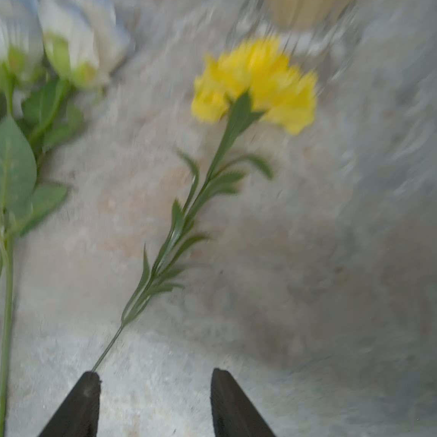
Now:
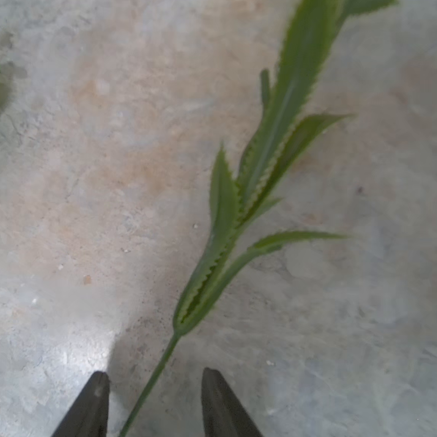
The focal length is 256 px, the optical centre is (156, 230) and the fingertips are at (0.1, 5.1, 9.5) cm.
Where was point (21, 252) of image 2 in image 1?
[57, 275]
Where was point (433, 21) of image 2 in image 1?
[257, 203]
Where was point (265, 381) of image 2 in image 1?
[167, 363]
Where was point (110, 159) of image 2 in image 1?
[109, 237]
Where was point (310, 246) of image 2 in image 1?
[196, 295]
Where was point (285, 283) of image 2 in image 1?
[182, 312]
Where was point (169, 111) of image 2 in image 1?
[140, 220]
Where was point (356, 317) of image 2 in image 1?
[215, 336]
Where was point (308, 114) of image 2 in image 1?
[198, 233]
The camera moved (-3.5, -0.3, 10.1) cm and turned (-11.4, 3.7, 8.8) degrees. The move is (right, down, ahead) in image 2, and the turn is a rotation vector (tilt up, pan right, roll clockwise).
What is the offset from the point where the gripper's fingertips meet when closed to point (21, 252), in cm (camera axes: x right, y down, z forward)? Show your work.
In image 1: (57, 275)
Lens distortion: small
Corrected for the turn = (57, 275) rotated by (11.4, -3.7, -8.8) degrees = (44, 240)
Disparity in x = 44 - 21 = 23 px
Pixels from centre = 44 - 156 = -112 px
Depth = (focal length × move right - pixels from centre × move ahead) / disparity = (256 × (-3.5) - (-112) × 10.1) / 23 = (-896 - (-1131.2)) / 23 = 235.2 / 23 = 10.2 cm
Right of the camera = (x - centre x) × depth / focal length = (21 - 156) × 10.2 / 256 = -5.4 cm
Down from the camera = (y - centre y) × depth / focal length = (252 - 230) × 10.2 / 256 = 0.9 cm
From the fingertips = (right, down, depth) - fingertips = (-5.4, 0.9, 10.2) - (0.1, 5.1, 9.5) = (-5.5, -4.2, 0.7) cm
Is that point where the fingertips would close? no
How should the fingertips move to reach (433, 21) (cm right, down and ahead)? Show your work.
In image 1: (257, 203)
Lens distortion: small
Corrected for the turn = (257, 203) rotated by (11.4, -3.7, -8.8) degrees = (233, 137)
Disparity in x = 233 - 433 = -200 px
Pixels from centre = 233 - 156 = 77 px
Depth = (focal length × move right - pixels from centre × move ahead) / disparity = (256 × (-3.5) - 77 × 10.1) / (-200) = (-896 - 777.7) / (-200) = -1673.7 / (-200) = 8.4 cm
Right of the camera ≈ 9.1 cm
Down from the camera ≈ -6.4 cm
From the fingertips = (right, down, depth) - fingertips = (9.1, -6.4, 8.4) - (0.1, 5.1, 9.5) = (9.0, -11.5, -1.1) cm
Is that point where the fingertips would close? no
